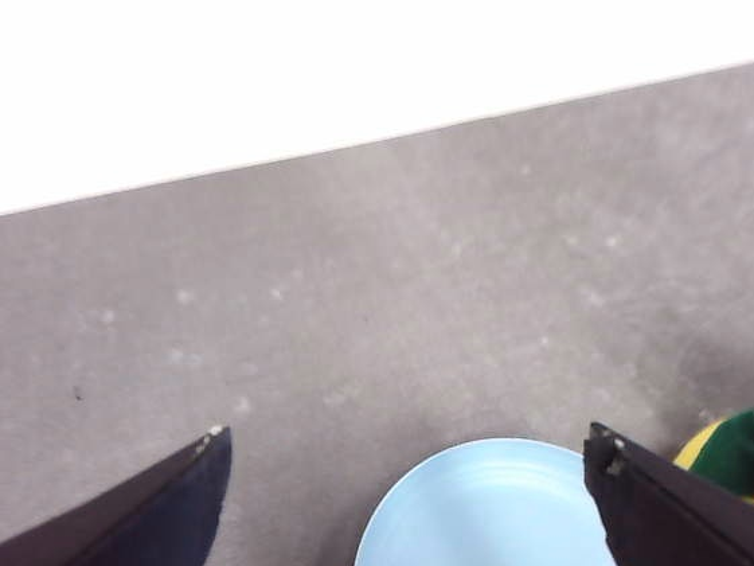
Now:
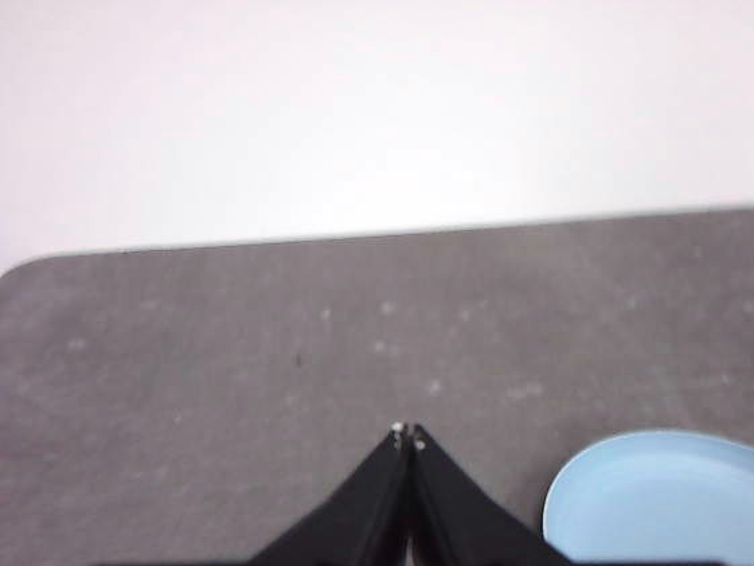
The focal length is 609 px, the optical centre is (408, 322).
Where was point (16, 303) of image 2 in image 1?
out of view
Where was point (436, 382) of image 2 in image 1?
[244, 398]
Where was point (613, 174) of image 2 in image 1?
[433, 80]
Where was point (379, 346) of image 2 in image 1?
[177, 355]
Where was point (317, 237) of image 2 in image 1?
[95, 194]
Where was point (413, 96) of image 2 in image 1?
[173, 11]
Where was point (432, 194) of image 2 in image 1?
[227, 127]
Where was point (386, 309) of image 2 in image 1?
[183, 298]
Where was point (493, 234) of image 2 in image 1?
[309, 166]
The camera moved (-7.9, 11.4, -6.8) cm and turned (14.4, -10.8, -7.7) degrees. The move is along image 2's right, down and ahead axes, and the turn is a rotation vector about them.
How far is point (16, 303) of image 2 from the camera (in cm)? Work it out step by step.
In image 1: out of view, so can't triangulate
Depth by eye ≈ 66.3 cm
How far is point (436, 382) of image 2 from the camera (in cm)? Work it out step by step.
In image 1: (244, 398)
Lens distortion: small
Without the rotation = (244, 398) rotated by (-14.4, 10.8, 7.7) degrees = (337, 540)
Disparity in y = 540 - 382 = 158 px
Pixels from centre = 540 - 322 = 218 px
Depth = (focal length × move down - pixels from centre × move ahead) / disparity = (609 × 11.4 - 218 × (-6.8)) / 158 = (6942.6 - (-1482.4)) / 158 = 8425 / 158 = 53.3 cm
